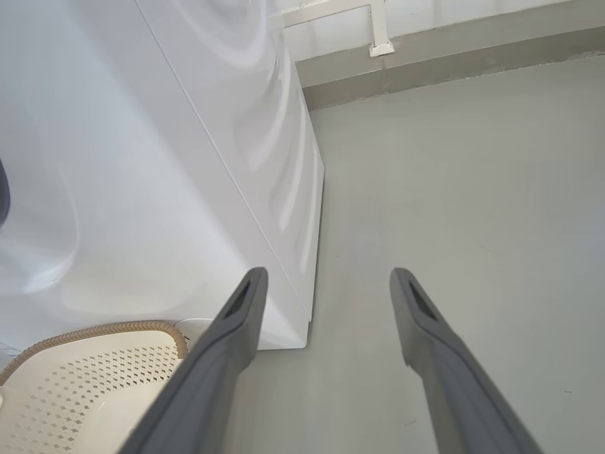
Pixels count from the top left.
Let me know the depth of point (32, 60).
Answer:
16.0 centimetres
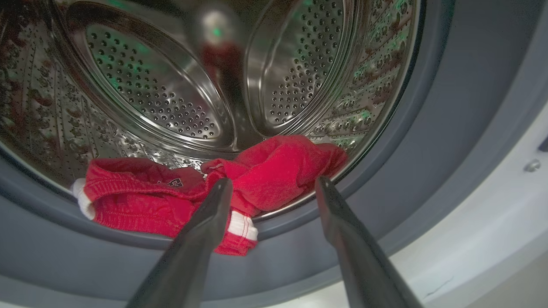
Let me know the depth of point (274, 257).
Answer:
17.9 centimetres
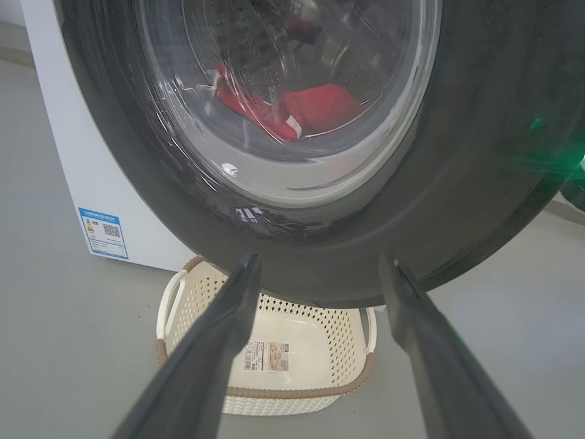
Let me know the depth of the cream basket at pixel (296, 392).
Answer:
35.2 centimetres
